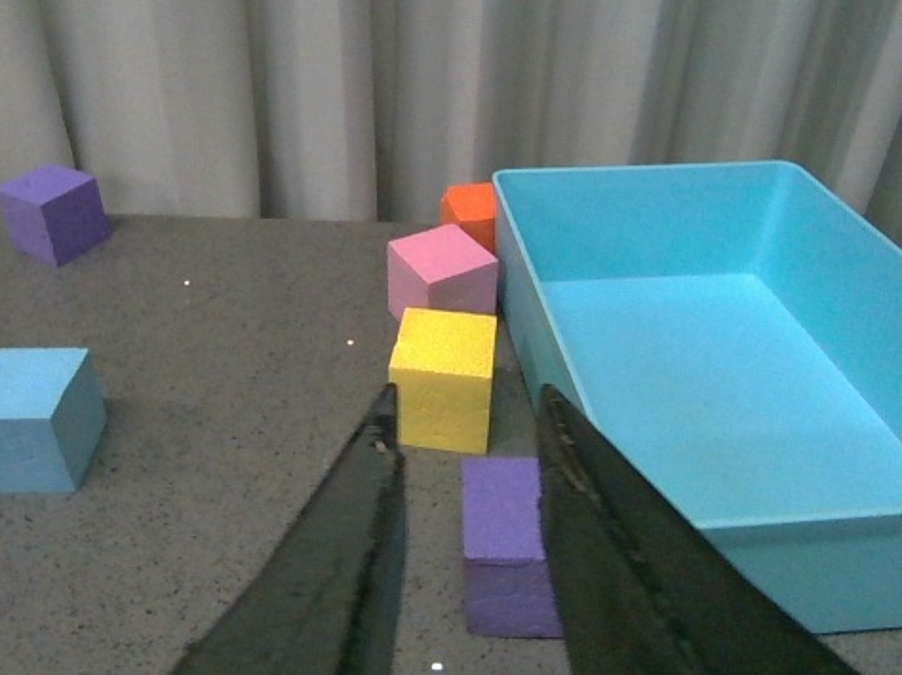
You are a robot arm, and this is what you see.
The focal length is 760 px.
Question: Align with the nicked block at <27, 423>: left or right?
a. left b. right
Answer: a

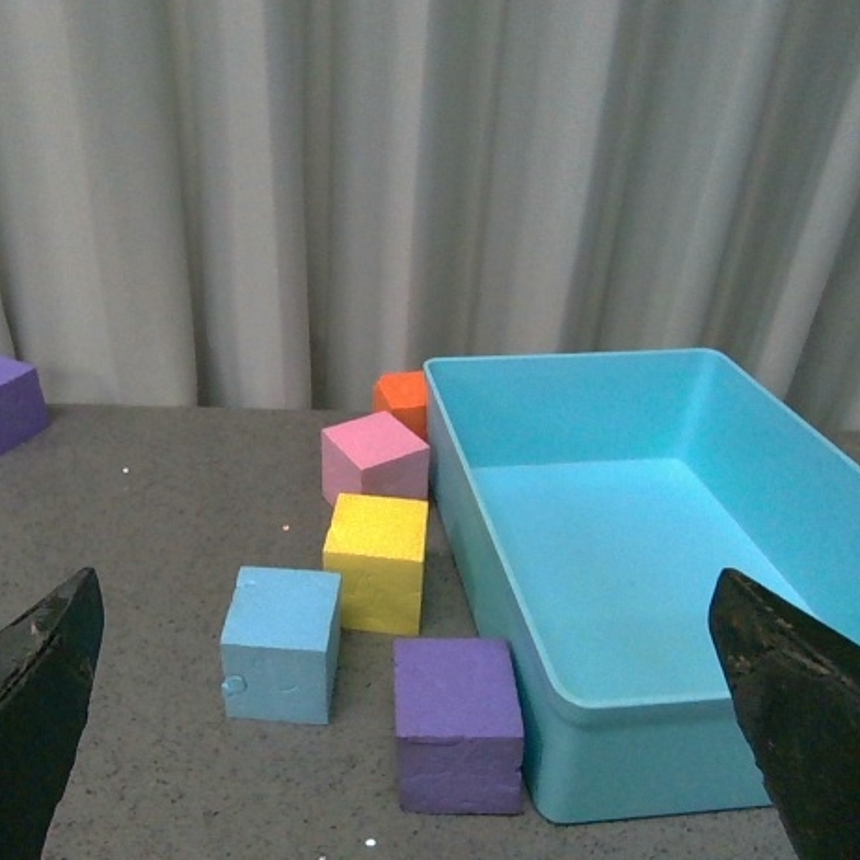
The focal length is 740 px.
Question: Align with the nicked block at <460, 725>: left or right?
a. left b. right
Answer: b

